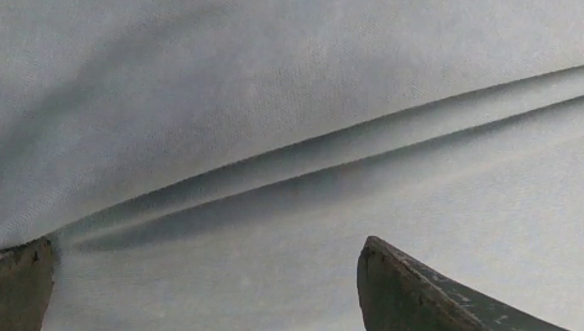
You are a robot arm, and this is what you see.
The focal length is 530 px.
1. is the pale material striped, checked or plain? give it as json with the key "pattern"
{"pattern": "plain"}
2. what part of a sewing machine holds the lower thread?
the bobbin
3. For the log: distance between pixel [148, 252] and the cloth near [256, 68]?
It's about 6.2cm.
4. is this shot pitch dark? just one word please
no
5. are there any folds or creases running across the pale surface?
yes, there are folds
